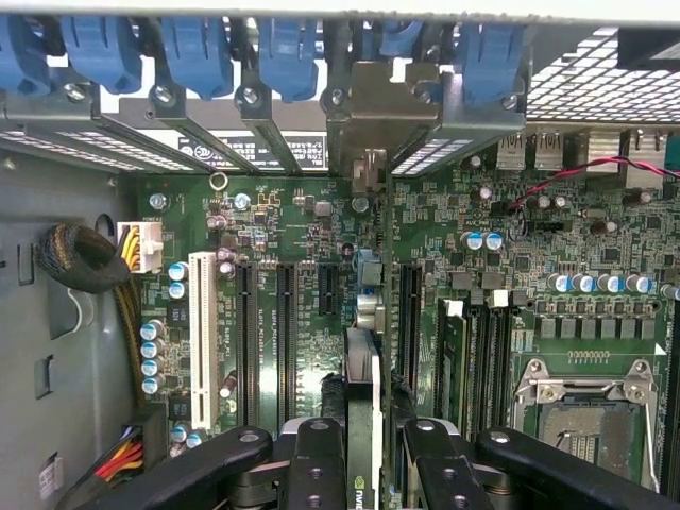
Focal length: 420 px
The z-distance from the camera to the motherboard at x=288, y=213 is 20.7 centimetres.
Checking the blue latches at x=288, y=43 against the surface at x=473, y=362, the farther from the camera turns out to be the surface at x=473, y=362.
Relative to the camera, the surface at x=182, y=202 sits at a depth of 20.6 centimetres.
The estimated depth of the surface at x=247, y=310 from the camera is 21.0 centimetres.
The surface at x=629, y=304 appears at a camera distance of 21.4 centimetres.
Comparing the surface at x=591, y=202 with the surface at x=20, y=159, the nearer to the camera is the surface at x=20, y=159.
